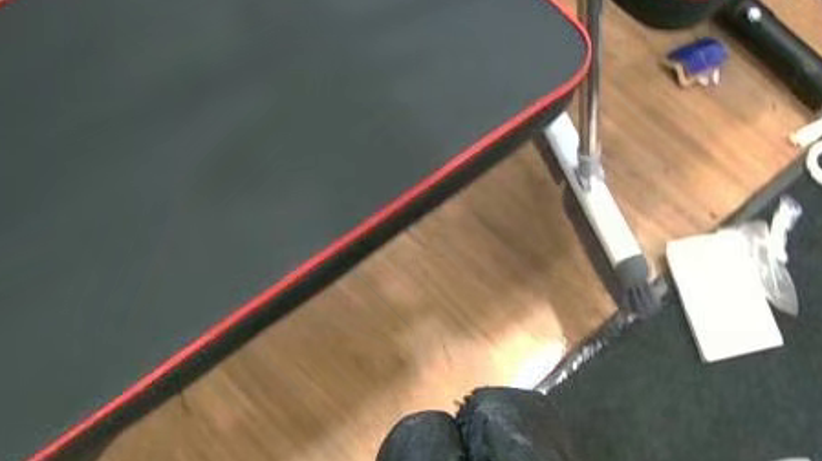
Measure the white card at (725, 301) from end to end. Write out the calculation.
Physical size ≈ 14.3 cm
Opposite edges: (702, 237), (744, 354)
Size in pixels = √((744 − 702)² + (354 − 237)²) = 124 px
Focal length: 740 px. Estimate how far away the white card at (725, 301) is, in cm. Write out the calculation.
Distance from the camera = focal length × physical size / size in pixels = 740 × 14.3 / 124 = 85.3 cm
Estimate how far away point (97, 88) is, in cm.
41.4
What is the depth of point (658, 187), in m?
0.898
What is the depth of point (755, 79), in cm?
94.1
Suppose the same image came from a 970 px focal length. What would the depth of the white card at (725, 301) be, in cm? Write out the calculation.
Distance from the camera = focal length × physical size / size in pixels = 970 × 14.3 / 124 = 111.9 cm
